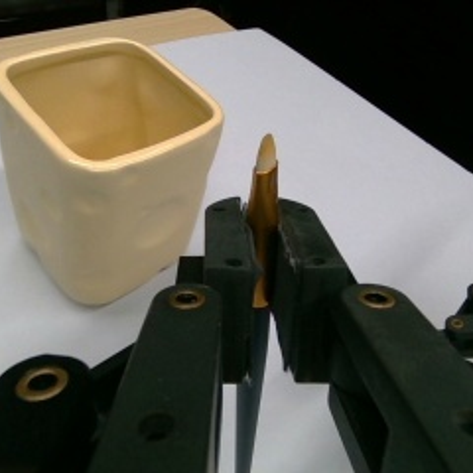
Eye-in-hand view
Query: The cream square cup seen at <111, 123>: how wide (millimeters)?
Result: Approx. 106 millimeters
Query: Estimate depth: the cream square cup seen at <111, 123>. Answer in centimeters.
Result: Approx. 24.9 centimeters
